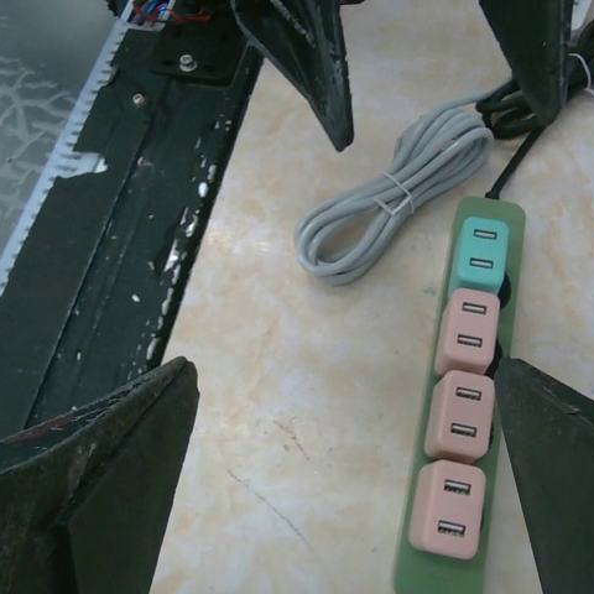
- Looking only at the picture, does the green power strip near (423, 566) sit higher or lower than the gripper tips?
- In the picture, the green power strip near (423, 566) appears lower than the gripper tips.
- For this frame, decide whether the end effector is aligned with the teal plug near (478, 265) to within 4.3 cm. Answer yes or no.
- No
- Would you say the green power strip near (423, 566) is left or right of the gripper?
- Horizontally, the green power strip near (423, 566) is offset from the gripper to the right.
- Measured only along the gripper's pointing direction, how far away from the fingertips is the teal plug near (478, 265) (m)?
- Only counting the approach direction, the teal plug near (478, 265) is forward of the fingertip plane by 0.119 m.
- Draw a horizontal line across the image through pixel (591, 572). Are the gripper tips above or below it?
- The gripper tips appear above pixel (591, 572) in the image.
